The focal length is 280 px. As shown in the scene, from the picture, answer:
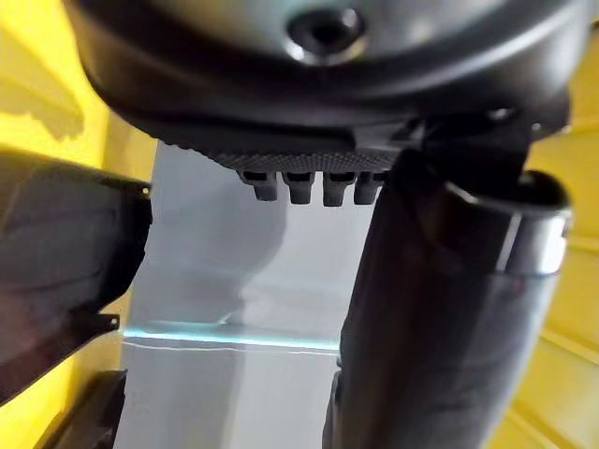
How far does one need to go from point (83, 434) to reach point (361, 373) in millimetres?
363

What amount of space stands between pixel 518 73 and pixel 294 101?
0.04 meters

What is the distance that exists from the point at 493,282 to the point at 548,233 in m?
0.01

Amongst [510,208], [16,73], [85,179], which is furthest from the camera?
[85,179]

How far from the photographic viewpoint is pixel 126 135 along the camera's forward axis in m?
0.32

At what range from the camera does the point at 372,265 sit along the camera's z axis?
6.1 cm

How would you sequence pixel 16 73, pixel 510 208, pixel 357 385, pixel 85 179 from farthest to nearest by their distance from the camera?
pixel 85 179
pixel 16 73
pixel 357 385
pixel 510 208

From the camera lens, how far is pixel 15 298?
0.17 metres

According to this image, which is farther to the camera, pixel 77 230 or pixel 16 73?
pixel 77 230

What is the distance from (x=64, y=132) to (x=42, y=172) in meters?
0.04

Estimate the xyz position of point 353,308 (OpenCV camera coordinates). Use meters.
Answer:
(0.010, 0.017, 0.069)

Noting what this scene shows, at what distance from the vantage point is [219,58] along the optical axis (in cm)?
4.6

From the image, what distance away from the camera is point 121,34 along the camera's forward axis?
4.5 centimetres

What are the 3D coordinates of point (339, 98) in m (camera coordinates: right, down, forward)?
(0.005, -0.024, 0.049)

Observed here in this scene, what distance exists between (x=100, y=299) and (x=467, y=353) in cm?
35.2

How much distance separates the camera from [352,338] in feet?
0.22

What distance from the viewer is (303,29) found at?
4.4cm

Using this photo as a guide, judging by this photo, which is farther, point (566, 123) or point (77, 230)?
point (77, 230)

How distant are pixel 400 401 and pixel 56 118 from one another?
26.1 centimetres

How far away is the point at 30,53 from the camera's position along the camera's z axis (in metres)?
0.15

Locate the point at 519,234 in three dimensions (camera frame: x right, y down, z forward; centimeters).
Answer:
(3.2, -0.1, 4.4)

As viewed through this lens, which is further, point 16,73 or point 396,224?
point 16,73

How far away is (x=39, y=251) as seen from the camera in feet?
0.62
